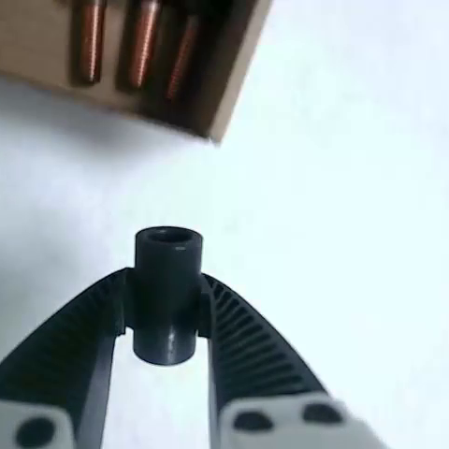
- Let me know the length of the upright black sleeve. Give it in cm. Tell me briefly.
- I'd guess 4.2 centimeters.
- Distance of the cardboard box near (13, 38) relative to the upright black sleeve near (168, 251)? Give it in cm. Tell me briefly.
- Estimated: 10.9 centimeters.
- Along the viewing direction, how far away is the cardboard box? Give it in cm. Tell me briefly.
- About 16.3 centimeters.
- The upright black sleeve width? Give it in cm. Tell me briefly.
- Around 2.2 centimeters, I'd say.
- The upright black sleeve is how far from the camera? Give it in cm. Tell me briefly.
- It's 11.8 centimeters away.
